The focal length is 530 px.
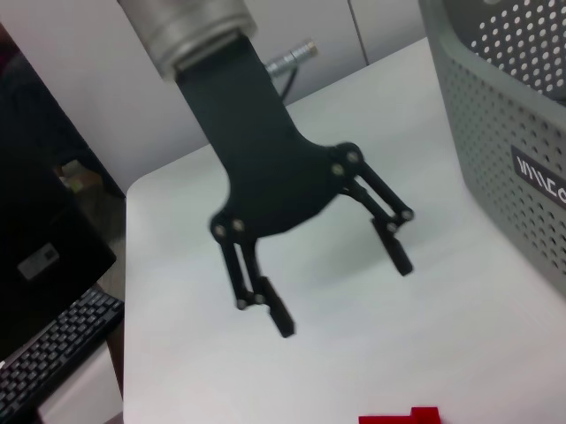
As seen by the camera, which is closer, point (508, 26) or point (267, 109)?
point (267, 109)

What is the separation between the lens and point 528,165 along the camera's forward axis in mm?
302

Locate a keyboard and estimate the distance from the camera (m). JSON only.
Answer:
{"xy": [53, 354], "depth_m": 0.792}

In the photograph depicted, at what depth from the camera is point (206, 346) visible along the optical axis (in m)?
0.436

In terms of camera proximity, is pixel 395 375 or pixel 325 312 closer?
pixel 395 375

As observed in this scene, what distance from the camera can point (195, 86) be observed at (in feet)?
0.882

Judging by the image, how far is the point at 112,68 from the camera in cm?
67.1

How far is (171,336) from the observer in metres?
0.462

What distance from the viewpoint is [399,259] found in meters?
0.351

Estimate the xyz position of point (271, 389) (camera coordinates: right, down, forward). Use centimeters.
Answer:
(-1.2, 12.4, 38.0)

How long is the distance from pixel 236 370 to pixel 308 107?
38.0 cm

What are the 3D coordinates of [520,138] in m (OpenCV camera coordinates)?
(0.127, -0.042, 0.296)

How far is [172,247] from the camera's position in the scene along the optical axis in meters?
0.560

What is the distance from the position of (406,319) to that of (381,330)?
1.9 centimetres

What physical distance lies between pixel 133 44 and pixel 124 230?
145.8cm

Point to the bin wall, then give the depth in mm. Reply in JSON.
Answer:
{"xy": [513, 132], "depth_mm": 304}

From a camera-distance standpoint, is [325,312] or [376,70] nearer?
[325,312]

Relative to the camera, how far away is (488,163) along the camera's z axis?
1.186ft

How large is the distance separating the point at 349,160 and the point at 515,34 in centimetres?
23.4
